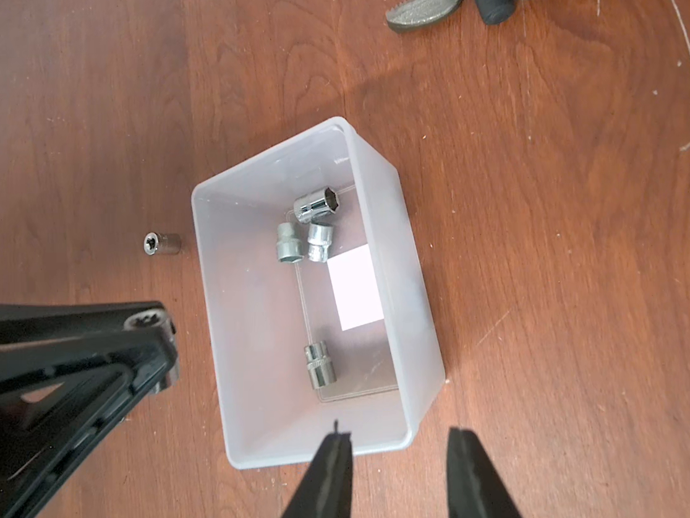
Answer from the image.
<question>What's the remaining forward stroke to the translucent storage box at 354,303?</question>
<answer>Around 157 mm</answer>
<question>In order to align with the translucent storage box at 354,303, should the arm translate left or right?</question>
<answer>Left</answer>
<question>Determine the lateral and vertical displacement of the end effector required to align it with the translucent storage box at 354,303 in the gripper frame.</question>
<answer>33 mm left; 77 mm down</answer>
